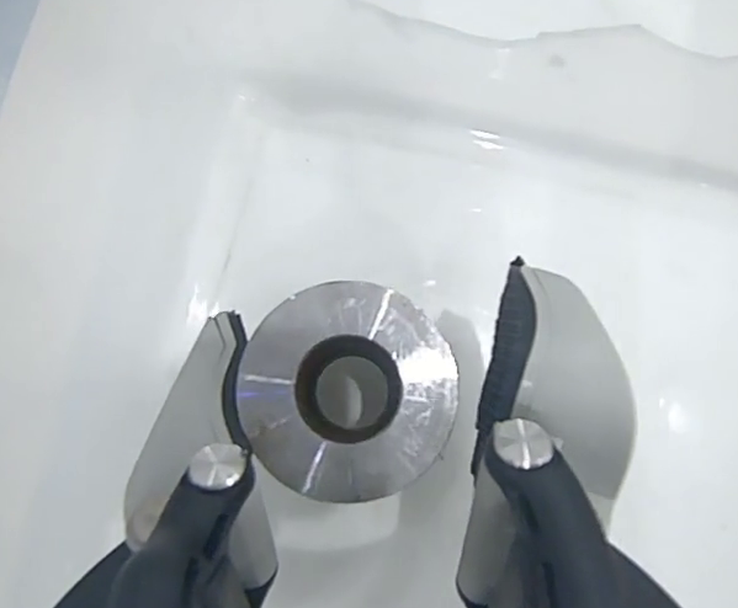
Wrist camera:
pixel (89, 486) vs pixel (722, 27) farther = pixel (89, 486)
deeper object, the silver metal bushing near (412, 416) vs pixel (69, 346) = pixel (69, 346)
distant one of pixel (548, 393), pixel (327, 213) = pixel (327, 213)
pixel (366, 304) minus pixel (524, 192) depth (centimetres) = -5.5
